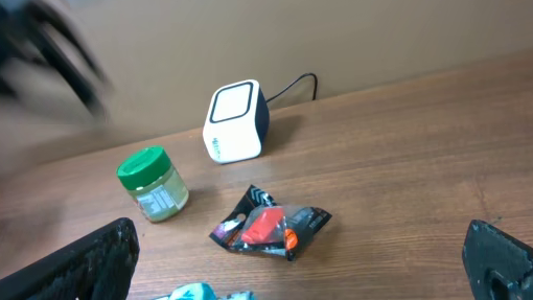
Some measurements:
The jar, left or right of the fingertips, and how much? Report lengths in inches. left 7.7
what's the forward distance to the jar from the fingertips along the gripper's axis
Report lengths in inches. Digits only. 11.1
